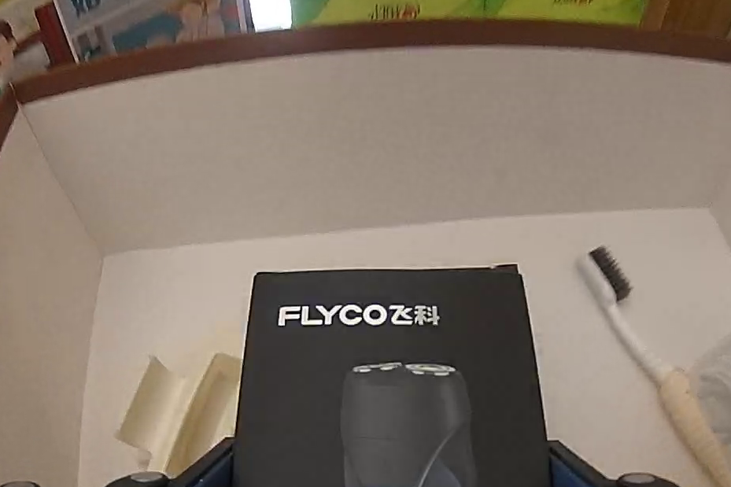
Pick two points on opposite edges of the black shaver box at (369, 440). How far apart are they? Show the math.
Actual size ~ 7.5 cm
Edges: (235, 442), (545, 438)
Size in pixels = sqrt((545 - 235)**2 + (442 - 438)**2) = 310 px
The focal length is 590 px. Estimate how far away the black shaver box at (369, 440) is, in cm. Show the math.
Depth = focal length * actual size / size in pixels = 590 * 7.5 / 310 = 14.3 cm
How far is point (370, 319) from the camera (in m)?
0.153
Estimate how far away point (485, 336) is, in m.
0.152
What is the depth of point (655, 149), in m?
0.260
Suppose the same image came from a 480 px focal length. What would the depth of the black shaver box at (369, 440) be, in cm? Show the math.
Depth = focal length * actual size / size in pixels = 480 * 7.5 / 310 = 11.6 cm
